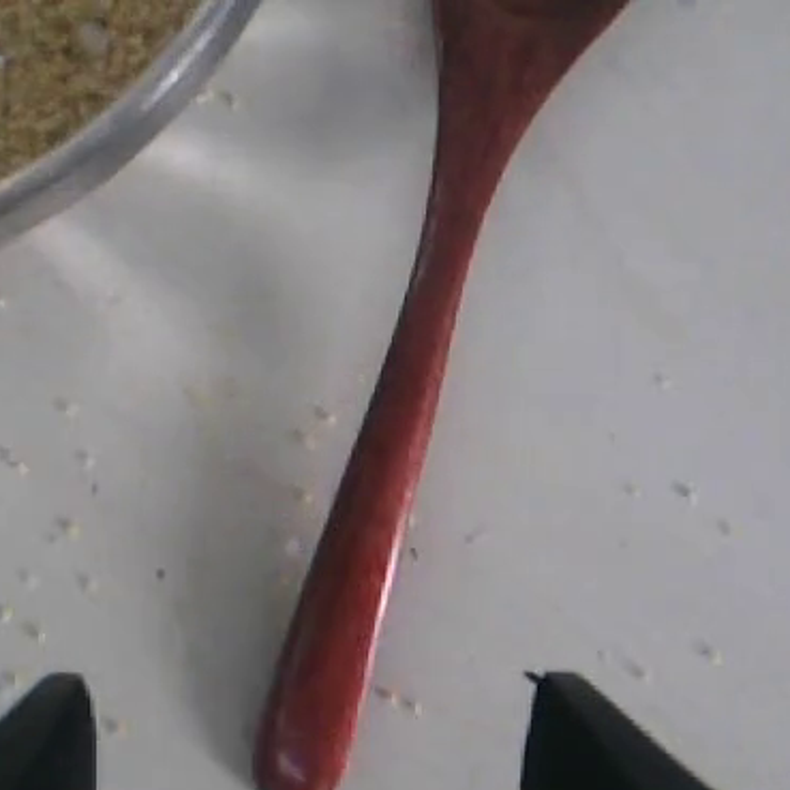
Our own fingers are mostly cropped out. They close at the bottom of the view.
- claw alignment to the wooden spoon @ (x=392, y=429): 1.4 cm to the right, then 1.7 cm up
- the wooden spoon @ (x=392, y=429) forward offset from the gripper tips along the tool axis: 6.5 cm
